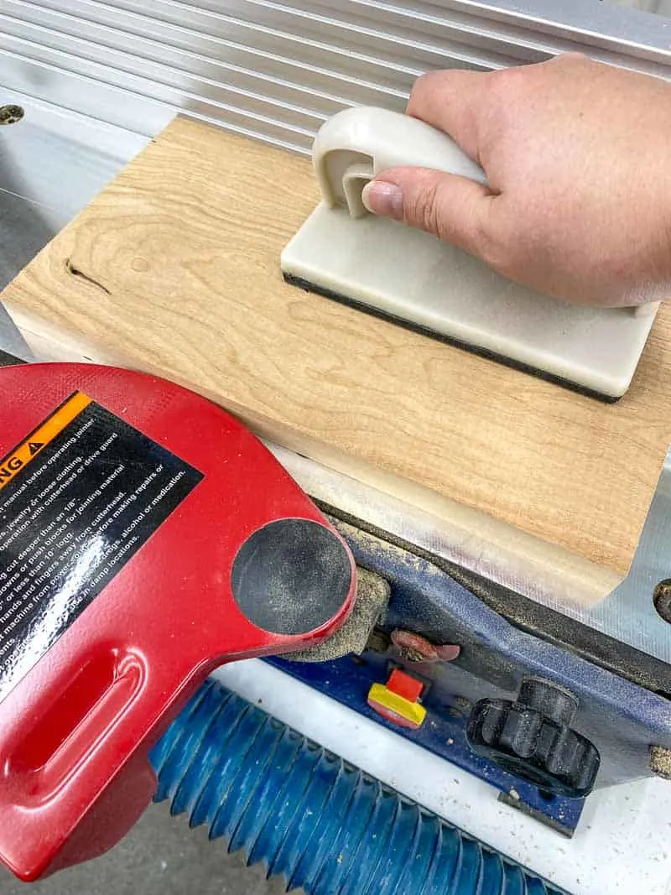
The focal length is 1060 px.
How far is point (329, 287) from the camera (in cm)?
45.3
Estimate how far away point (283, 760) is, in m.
0.58
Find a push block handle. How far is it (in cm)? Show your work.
Location: (378, 153)
Edges: (312, 158), (459, 148)
Apparent size = sqrt((459 - 312)**2 + (158 - 148)**2) = 147 px
Physical size ~ 5.7 cm
Depth = focal length * physical size / apparent size = 1060 * 5.7 / 147 = 41.1 cm
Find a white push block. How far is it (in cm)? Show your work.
Location: (444, 268)
Edges: (313, 161), (625, 389)
Apparent size = sqrt((625 - 313)**2 + (389 - 161)**2) = 386 px
Physical size ~ 15.6 cm
Depth = focal length * physical size / apparent size = 1060 * 15.6 / 386 = 42.8 cm
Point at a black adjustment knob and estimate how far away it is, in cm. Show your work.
Location: (536, 738)
Edges: (477, 703), (595, 777)
Apparent size = sqrt((595 - 477)**2 + (777 - 703)**2) = 139 px
Physical size ~ 5.6 cm
Depth = focal length * physical size / apparent size = 1060 * 5.6 / 139 = 42.7 cm
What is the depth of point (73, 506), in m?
0.43
